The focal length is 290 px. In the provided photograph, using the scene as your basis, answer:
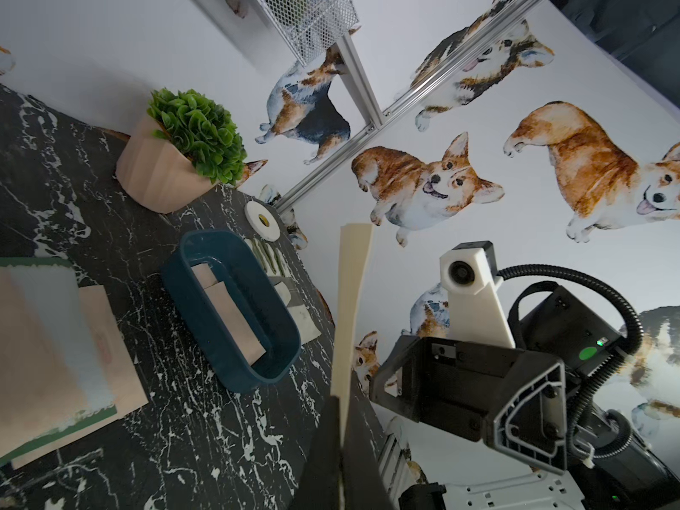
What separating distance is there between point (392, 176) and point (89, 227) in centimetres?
71.2

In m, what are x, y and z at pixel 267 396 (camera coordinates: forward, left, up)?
(0.467, 0.117, -0.214)

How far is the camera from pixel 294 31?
1.292 feet

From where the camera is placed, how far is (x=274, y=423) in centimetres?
45.0

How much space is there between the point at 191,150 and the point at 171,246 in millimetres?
155

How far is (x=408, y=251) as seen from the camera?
81.8cm

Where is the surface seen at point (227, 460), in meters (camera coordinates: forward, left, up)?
(0.355, 0.138, -0.236)

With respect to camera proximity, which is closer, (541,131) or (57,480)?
(57,480)

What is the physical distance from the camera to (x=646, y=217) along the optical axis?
623 mm

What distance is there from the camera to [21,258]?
11.05 inches

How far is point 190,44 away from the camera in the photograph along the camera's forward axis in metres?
0.459

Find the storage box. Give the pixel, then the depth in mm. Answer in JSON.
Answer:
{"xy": [203, 335], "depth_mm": 381}

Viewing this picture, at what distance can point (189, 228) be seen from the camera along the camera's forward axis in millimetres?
524

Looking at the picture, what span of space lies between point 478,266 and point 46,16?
574 mm

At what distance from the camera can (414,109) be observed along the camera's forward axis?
0.850m

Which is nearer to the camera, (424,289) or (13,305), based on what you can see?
(13,305)

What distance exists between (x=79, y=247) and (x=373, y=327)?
0.672m
